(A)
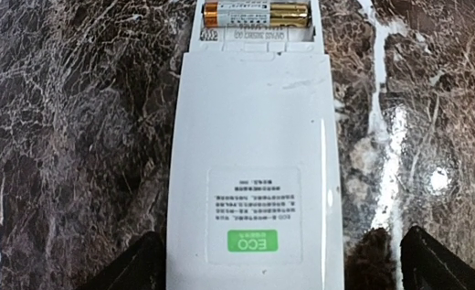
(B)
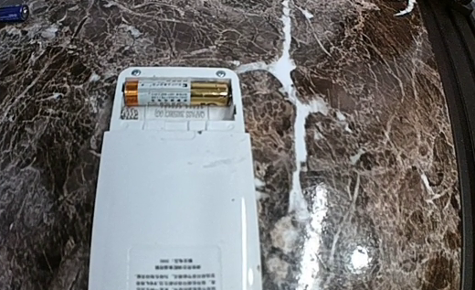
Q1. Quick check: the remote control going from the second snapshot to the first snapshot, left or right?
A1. Right

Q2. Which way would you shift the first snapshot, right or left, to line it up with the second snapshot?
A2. Left

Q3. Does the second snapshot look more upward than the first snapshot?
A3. Yes

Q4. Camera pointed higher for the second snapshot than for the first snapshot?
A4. Yes

